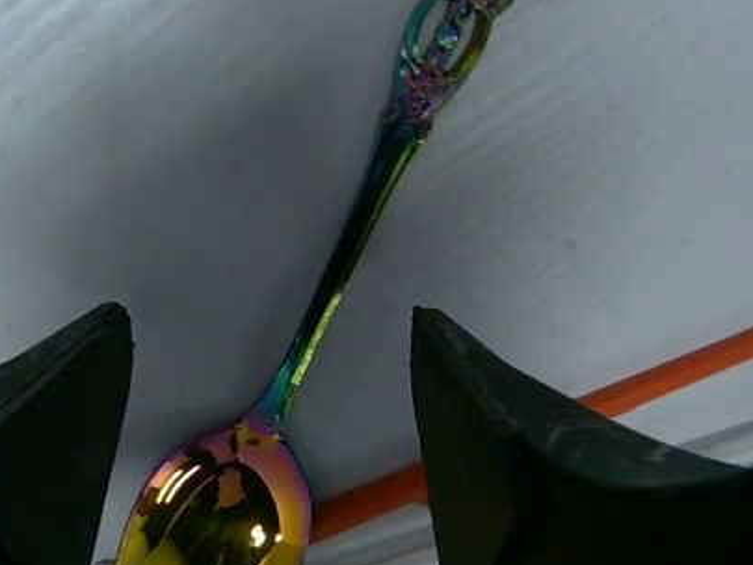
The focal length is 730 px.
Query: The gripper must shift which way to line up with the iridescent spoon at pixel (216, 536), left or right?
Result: left
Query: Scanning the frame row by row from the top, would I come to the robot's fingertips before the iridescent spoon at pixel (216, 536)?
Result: yes
